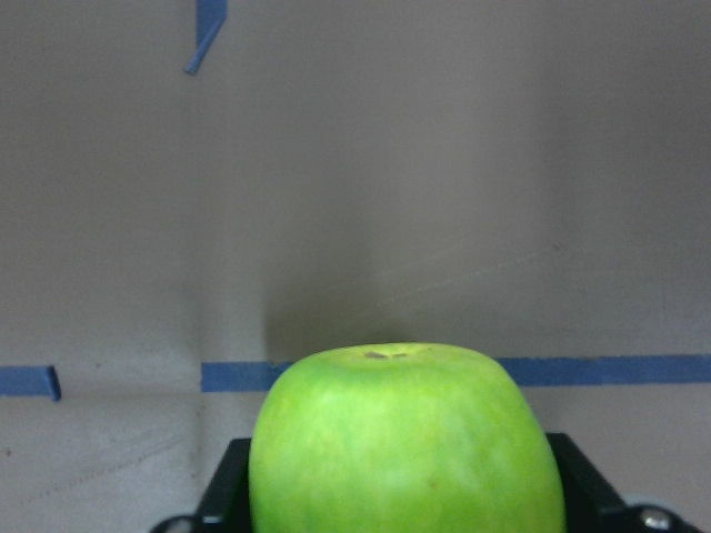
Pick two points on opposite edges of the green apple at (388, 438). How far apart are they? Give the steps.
Actual size ≈ 7.4 cm
Edge pixels: (252, 438), (546, 438)
Apparent size = 546 - 252 = 294 px
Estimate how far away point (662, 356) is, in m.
0.18
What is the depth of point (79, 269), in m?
0.17
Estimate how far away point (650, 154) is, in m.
0.17
